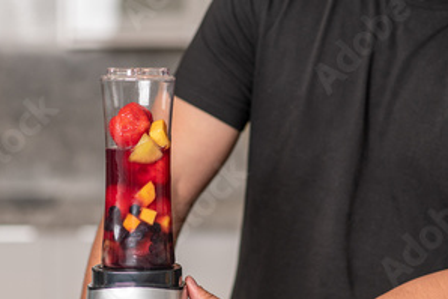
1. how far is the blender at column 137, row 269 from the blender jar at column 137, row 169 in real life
about 0.10 m
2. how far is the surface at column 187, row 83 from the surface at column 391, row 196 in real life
about 0.31 m
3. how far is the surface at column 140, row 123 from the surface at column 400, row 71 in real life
about 0.49 m
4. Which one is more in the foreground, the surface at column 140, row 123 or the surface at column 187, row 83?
the surface at column 140, row 123
